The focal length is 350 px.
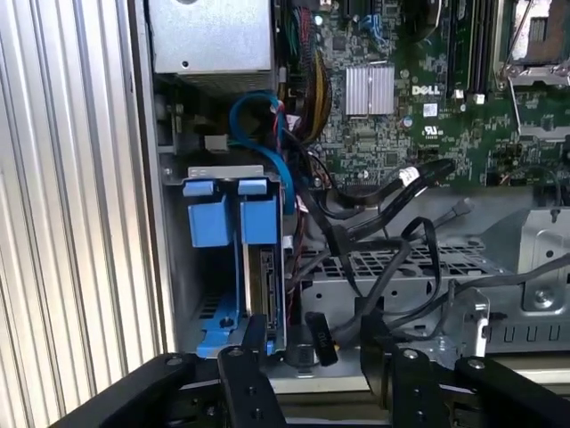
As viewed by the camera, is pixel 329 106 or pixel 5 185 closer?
pixel 329 106

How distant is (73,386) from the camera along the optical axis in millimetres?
406

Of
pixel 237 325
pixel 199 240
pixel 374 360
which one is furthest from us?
pixel 237 325

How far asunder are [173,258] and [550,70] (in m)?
0.366

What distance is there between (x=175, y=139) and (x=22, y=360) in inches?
14.35

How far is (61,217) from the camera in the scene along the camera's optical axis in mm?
367

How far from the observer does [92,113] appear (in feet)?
1.141

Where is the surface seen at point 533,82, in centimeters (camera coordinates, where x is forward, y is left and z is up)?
(31.6, -22.4, 12.3)

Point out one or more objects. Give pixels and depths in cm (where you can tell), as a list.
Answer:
- wires (383, 221)
- motherboard (392, 117): 33.0 cm
- table (62, 178): 35.9 cm

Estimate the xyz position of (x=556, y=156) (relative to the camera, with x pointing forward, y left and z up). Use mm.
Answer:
(338, -263, 60)

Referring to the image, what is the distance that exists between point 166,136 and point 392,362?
0.179 meters

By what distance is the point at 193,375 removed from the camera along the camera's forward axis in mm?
105

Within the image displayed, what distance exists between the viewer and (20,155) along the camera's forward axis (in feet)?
1.164

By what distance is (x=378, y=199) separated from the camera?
34.4 centimetres

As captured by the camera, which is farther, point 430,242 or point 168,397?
point 430,242

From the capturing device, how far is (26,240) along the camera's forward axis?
0.371 meters

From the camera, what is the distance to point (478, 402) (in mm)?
97

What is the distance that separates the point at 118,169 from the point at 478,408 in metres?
0.361
